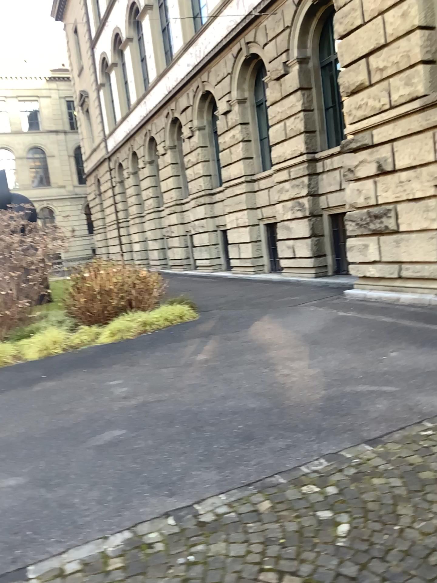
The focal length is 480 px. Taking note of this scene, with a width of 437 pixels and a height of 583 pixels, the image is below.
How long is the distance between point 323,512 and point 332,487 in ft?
0.88

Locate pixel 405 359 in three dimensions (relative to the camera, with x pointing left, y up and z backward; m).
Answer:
(-1.96, -0.78, -4.99)

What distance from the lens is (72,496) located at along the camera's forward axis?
3104 mm

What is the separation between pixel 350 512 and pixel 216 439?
1.37 m

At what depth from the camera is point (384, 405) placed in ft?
13.0

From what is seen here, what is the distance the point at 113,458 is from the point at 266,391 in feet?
5.39

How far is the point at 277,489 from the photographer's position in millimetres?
2920

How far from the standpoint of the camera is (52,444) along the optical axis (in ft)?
13.4

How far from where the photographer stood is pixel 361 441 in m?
3.39

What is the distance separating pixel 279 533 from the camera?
8.18 feet

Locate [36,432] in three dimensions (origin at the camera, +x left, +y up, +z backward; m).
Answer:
(1.67, -1.36, -4.43)

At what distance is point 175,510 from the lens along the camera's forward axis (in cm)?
282

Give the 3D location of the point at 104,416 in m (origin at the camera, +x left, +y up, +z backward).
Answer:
(1.08, -1.26, -4.59)

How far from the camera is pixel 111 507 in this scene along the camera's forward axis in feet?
9.57

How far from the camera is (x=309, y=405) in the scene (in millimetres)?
4176
